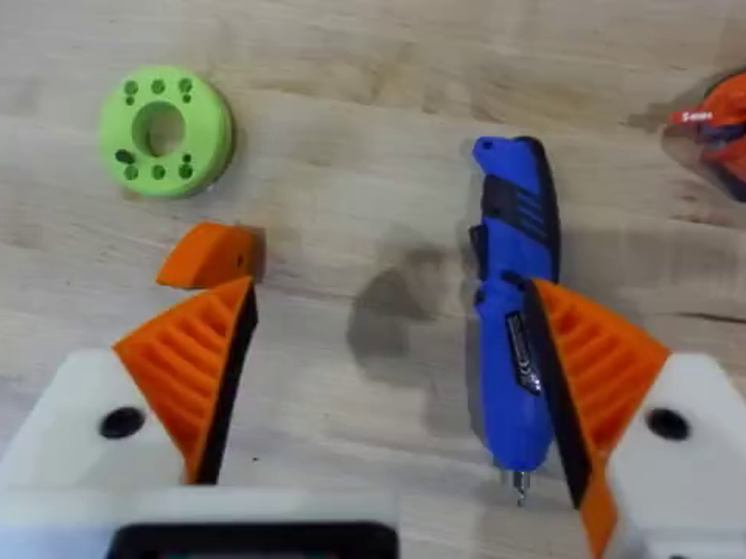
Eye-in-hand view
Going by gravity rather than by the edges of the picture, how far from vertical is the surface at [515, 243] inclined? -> 81 deg
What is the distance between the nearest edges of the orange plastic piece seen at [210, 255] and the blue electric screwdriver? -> 14.0 cm
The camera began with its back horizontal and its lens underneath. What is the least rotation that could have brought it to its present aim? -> 7 deg
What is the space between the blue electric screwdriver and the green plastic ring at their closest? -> 15.9 cm
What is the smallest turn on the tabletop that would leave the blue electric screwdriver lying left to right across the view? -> 89 deg
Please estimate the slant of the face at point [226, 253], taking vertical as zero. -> 5 deg
